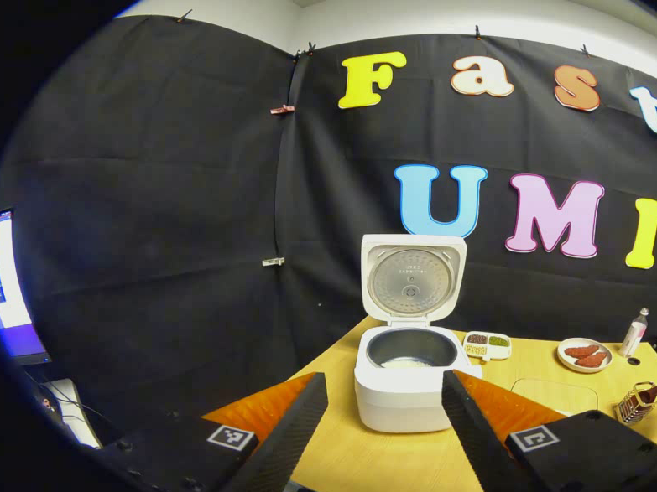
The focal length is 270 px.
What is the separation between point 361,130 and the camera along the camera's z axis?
96.4 centimetres

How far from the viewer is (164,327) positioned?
0.726 metres

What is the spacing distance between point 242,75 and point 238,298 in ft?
3.335

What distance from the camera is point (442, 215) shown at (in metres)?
0.879

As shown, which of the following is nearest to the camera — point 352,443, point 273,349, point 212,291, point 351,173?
point 352,443

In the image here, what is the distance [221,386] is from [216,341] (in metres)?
0.230

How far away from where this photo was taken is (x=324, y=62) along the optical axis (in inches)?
39.05

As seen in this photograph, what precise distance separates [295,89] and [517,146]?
0.991 metres

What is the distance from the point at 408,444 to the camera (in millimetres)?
365

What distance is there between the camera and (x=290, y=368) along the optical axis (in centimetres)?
121.7

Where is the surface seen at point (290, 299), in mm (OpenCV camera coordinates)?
(-177, 272, 1188)

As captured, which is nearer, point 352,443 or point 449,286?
point 352,443

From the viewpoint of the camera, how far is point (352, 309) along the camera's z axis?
1127mm

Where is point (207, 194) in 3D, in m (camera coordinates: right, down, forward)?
(-0.428, -0.199, 0.857)

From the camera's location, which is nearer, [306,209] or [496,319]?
[496,319]

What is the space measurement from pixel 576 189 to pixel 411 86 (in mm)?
757

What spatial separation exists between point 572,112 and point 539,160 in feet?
0.936

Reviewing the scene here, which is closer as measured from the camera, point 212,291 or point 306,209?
point 212,291

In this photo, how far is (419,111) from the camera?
849 mm

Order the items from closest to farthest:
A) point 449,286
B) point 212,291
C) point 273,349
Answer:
1. point 449,286
2. point 212,291
3. point 273,349

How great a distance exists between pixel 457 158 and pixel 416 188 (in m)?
0.195

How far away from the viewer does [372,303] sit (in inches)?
25.21

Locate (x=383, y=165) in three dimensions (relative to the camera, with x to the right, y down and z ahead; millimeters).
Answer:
(198, -345, 950)
